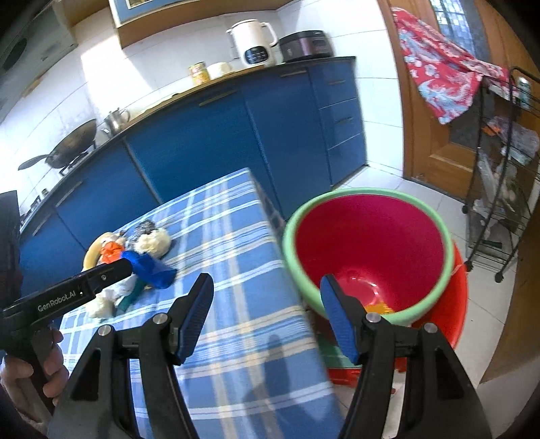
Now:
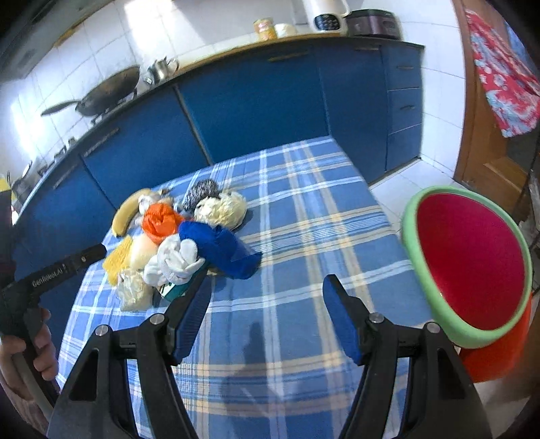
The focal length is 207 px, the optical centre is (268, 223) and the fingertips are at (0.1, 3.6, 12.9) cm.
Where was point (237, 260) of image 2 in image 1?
[155, 274]
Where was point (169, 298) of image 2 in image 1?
[122, 307]
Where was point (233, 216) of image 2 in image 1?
[158, 245]
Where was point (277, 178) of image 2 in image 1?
[196, 212]
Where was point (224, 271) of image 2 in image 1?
[150, 283]
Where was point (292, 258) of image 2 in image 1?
[195, 270]
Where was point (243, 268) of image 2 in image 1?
[161, 279]
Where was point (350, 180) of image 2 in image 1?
[248, 204]
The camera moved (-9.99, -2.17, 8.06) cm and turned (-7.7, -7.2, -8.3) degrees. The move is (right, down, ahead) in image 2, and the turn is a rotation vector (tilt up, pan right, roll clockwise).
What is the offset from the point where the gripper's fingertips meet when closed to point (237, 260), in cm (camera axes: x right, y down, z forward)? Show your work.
Match in image 1: (155, 274)
Lens distortion: too large to triangulate
Depth by eye ≈ 19.7 cm
Right of the camera = (x - centre x) * depth / focal length = (237 - 268) * 19.7 / 207 = -3.0 cm
Down from the camera = (y - centre y) * depth / focal length = (260 - 223) * 19.7 / 207 = 3.5 cm
From the fingertips = (right, down, depth) - fingertips = (-3.0, 3.5, 19.7) - (0.1, 3.6, 12.9) = (-3.1, -0.1, 6.8) cm
Between the fingers? no
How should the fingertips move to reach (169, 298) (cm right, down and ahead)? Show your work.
Match in image 1: (122, 307)
Lens distortion: too large to triangulate
Depth by eye ≈ 20.6 cm
Right of the camera ≈ -11.2 cm
Down from the camera ≈ 8.5 cm
From the fingertips = (right, down, depth) - fingertips = (-11.2, 8.5, 20.6) - (0.1, 3.6, 12.9) = (-11.3, 4.9, 7.7) cm
Between the fingers? no
